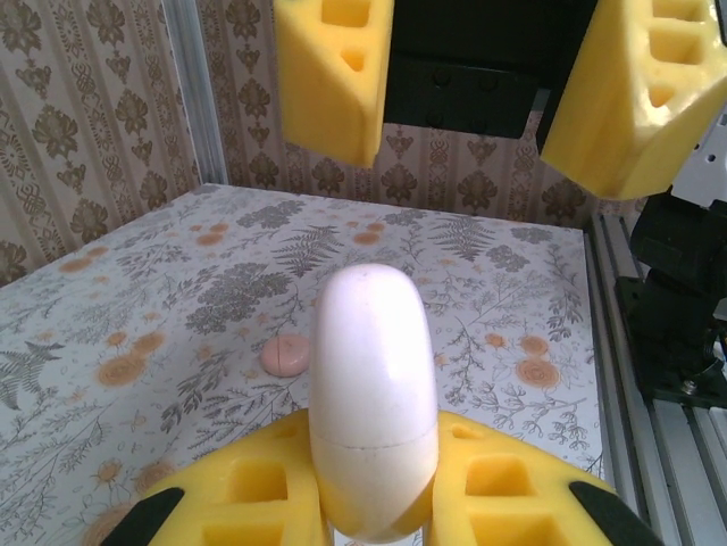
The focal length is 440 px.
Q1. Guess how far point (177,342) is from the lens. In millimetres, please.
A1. 463 mm.

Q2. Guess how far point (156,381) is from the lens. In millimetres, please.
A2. 416 mm.

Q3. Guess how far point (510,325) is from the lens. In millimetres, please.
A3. 477 mm.

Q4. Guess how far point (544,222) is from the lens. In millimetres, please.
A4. 754 mm.

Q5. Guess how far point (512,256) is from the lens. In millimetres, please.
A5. 610 mm.

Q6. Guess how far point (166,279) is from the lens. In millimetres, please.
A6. 575 mm.

